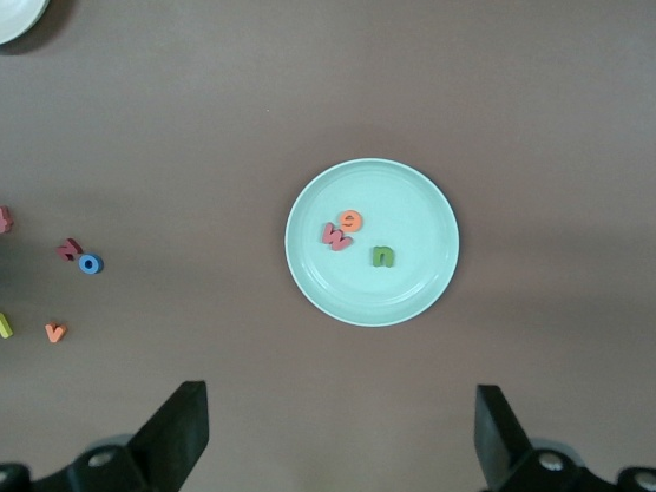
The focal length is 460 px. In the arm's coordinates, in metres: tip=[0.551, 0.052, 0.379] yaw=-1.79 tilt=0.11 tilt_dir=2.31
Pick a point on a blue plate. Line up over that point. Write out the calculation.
Blue plate: pixel (408, 215)
Spot straight below the gripper: (383, 213)
Error right in the image ~ 0.029 m
Error up in the image ~ -0.002 m
Image right, in the arm's axes = (cos(yaw), sin(yaw)) = (cos(-1.79), sin(-1.79)) = (-0.217, -0.976)
Image up, in the arm's axes = (-sin(yaw), cos(yaw)) = (0.976, -0.217)
Move = error right * image right + error up * image up = 0.029 * (-0.217, -0.976) + (-0.002) * (0.976, -0.217) = (-0.008, -0.028) m
Goal = tip + move = (0.551, 0.052) + (-0.008, -0.028) = (0.543, 0.024) m
Length of the move = sqrt((-0.008)**2 + (-0.028)**2) = 0.029 m
Lined up to begin with (within 0.02 m)? 0.029 >= 0.02, so no
